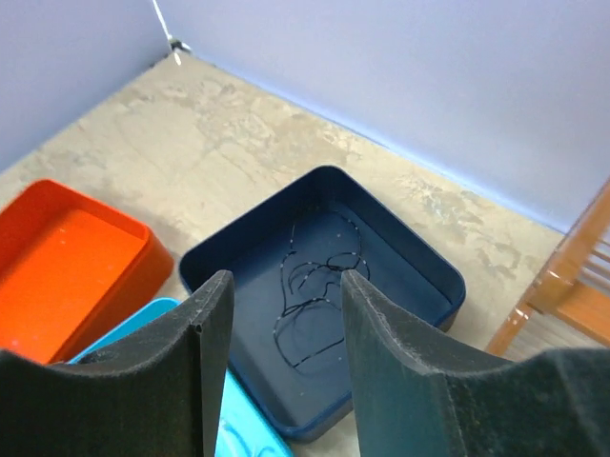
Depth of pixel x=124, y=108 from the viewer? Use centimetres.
Its depth is about 59.7 centimetres.
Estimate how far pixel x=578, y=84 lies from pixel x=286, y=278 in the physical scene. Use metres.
Roughly 0.285 metres in a straight line.
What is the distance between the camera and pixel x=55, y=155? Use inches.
I'd estimate 21.9 inches.
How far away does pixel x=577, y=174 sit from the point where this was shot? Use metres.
0.360 metres, roughly.
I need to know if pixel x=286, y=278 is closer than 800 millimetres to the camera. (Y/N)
Y.
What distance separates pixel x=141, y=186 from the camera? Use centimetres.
Depth: 50.4 centimetres.
